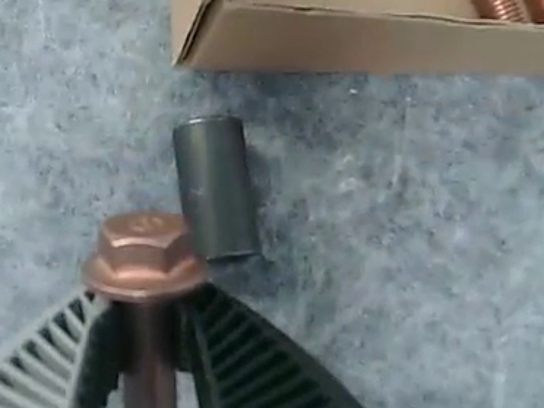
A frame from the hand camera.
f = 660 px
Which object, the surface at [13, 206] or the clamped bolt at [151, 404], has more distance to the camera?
The surface at [13, 206].
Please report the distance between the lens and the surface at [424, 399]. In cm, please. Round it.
20 centimeters.
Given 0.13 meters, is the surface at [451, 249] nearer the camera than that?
No.
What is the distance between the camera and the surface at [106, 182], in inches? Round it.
7 inches.
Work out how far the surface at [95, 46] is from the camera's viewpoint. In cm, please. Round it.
19 centimeters.
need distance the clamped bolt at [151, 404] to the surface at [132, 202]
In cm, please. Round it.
7 centimeters.
